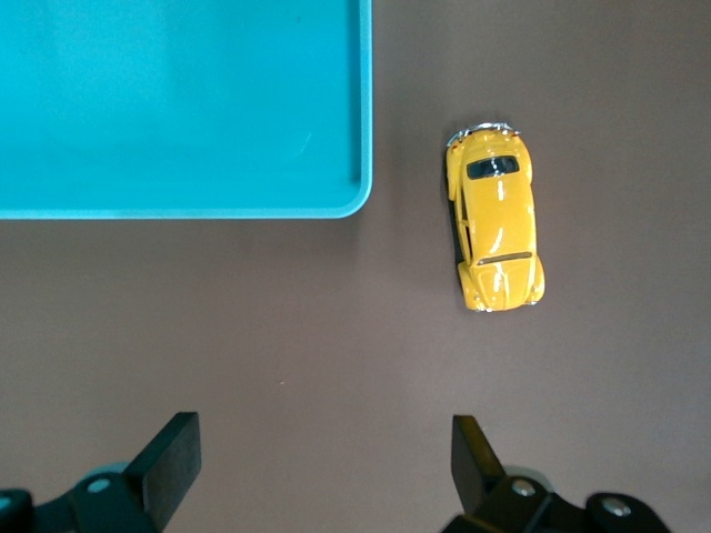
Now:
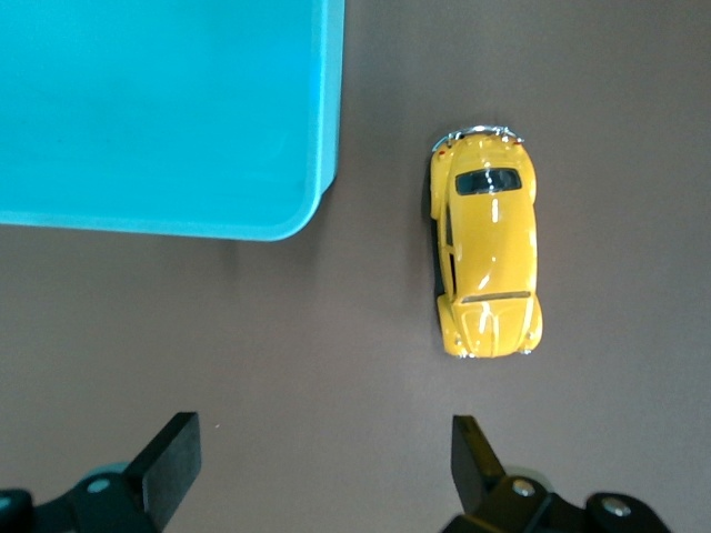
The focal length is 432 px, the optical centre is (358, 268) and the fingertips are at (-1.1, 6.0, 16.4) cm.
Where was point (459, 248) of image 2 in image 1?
[473, 221]
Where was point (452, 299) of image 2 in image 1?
[470, 263]
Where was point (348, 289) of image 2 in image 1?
[383, 262]
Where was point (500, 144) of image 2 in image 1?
[501, 137]
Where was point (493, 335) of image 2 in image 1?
[505, 291]
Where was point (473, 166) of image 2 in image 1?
[480, 155]
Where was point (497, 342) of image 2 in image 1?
[508, 297]
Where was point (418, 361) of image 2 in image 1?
[445, 318]
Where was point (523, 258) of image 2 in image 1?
[525, 226]
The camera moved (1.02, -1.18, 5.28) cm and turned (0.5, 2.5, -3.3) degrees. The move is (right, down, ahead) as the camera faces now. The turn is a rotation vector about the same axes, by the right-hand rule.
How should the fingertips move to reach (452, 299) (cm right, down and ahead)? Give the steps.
Same point in image 1: (470, 263)
Lens distortion: small
Corrected for the turn = (470, 263) rotated by (-0.5, -2.5, 3.3) degrees = (450, 273)
Shift in y = 273 - 299 = -26 px
Pixels from centre = 273 - 268 = 5 px
Depth = (focal length * move down - pixels from centre * move ahead) / shift = (432 * (-1.18) - 5 * 5.28) / (-26) = (-509.76 - 26.4) / (-26) = -536.16 / (-26) = 20.6 cm
Right of the camera = (x - centre x) * depth / focal length = (452 - 358) * 20.6 / 432 = 4.5 cm
Down from the camera = (y - centre y) * depth / focal length = (299 - 268) * 20.6 / 432 = 1.5 cm
Offset = (right, down, depth) - fingertips = (4.5, 1.5, 20.6) - (-1.1, 6.0, 16.4) = (5.6, -4.5, 4.2) cm
If I closed now, would that point be between the fingertips? no
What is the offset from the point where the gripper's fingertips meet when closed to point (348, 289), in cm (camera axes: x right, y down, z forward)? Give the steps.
Same point in image 1: (383, 262)
Lens distortion: small
Corrected for the turn = (383, 262) rotated by (-0.5, -2.5, 3.3) degrees = (364, 267)
Shift in y = 267 - 289 = -22 px
Pixels from centre = 267 - 268 = -1 px
Depth = (focal length * move down - pixels from centre * move ahead) / shift = (432 * (-1.18) - (-1) * 5.28) / (-22) = (-509.76 - (-5.28)) / (-22) = -504.48 / (-22) = 22.9 cm
Right of the camera = (x - centre x) * depth / focal length = (348 - 358) * 22.9 / 432 = -0.5 cm
Down from the camera = (y - centre y) * depth / focal length = (289 - 268) * 22.9 / 432 = 1.1 cm
Offset = (right, down, depth) - fingertips = (-0.5, 1.1, 22.9) - (-1.1, 6.0, 16.4) = (0.6, -4.9, 6.5) cm
If I closed now, would that point be between the fingertips? no
